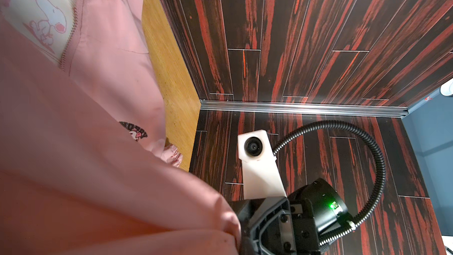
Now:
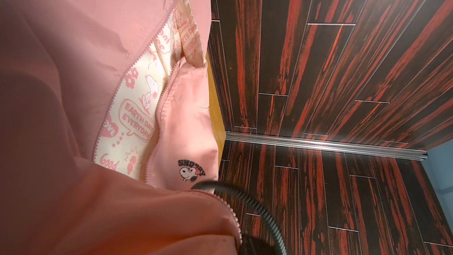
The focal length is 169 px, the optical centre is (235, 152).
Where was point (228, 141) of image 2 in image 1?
[204, 110]
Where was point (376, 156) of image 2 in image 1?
[357, 116]
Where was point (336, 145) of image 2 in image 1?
[316, 107]
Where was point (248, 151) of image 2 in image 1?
[226, 119]
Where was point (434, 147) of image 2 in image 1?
[414, 101]
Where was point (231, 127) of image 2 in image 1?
[206, 95]
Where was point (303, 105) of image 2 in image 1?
[278, 62]
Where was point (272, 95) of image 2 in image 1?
[242, 51]
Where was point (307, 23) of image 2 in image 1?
out of view
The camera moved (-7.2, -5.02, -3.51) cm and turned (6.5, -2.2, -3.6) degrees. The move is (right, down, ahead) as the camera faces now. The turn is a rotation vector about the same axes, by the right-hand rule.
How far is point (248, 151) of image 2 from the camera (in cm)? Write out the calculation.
Match in image 1: (226, 119)
Lens distortion: small
With the camera's turn undone = (226, 119) rotated by (-6.5, 2.2, 3.6) degrees = (234, 138)
Parallax in x = 234 - 248 = -14 px
Pixels from centre = 234 - 235 = -1 px
Depth = (focal length * move right - pixels from centre * move ahead) / parallax = (169 * (-7.2) - (-1) * (-3.51)) / (-14) = (-1216.8 - 3.51) / (-14) = -1220.31 / (-14) = 87.2 cm
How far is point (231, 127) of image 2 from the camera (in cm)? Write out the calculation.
Match in image 1: (206, 95)
Lens distortion: small
With the camera's turn undone = (206, 95) rotated by (-6.5, 2.2, 3.6) degrees = (216, 114)
Parallax in x = 216 - 231 = -15 px
Pixels from centre = 216 - 235 = -19 px
Depth = (focal length * move right - pixels from centre * move ahead) / parallax = (169 * (-7.2) - (-19) * (-3.51)) / (-15) = (-1216.8 - 66.69) / (-15) = -1283.49 / (-15) = 85.6 cm
